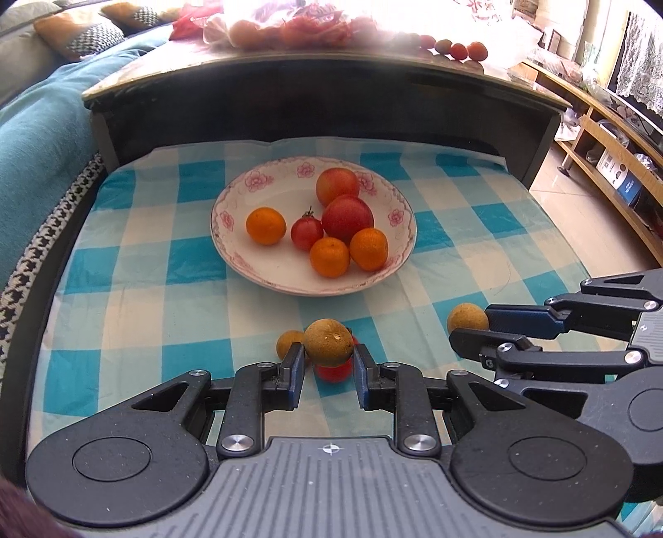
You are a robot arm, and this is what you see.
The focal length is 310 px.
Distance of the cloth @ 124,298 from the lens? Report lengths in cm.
22.9 centimeters
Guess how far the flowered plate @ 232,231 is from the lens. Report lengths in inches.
10.5 inches
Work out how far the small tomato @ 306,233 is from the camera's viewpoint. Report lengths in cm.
26.4 centimeters
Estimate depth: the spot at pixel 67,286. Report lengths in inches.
8.6 inches
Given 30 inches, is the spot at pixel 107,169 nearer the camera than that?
Yes
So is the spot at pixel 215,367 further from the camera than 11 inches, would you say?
No
